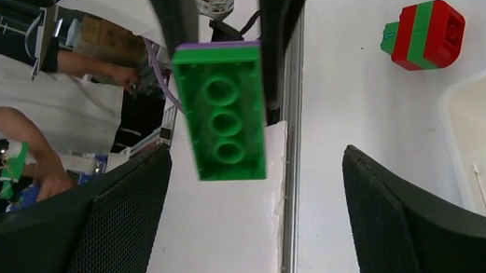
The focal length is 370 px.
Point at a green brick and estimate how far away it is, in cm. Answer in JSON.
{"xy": [218, 79], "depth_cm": 13.8}
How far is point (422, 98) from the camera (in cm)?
38.6
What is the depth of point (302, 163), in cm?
51.6
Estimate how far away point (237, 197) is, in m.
0.62
